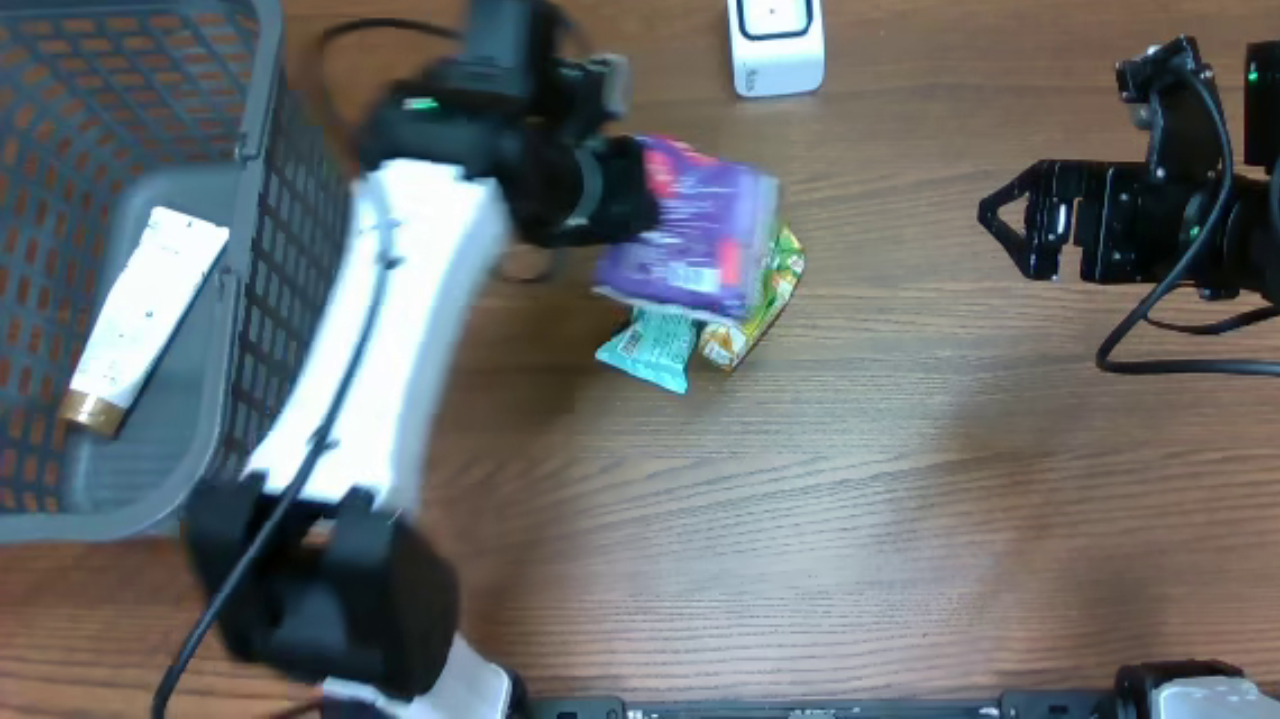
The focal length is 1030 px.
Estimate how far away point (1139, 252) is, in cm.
56.1
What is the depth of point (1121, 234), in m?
0.561
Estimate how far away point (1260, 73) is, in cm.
48.1
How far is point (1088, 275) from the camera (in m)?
0.562
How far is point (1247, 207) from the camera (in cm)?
50.5
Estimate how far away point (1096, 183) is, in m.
0.553
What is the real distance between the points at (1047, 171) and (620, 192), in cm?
26.9
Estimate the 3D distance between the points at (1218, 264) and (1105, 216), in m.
0.062
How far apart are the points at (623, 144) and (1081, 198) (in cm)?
28.8
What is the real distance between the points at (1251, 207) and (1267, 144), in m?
0.034
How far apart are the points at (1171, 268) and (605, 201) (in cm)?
34.6
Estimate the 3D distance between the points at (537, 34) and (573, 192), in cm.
10.0
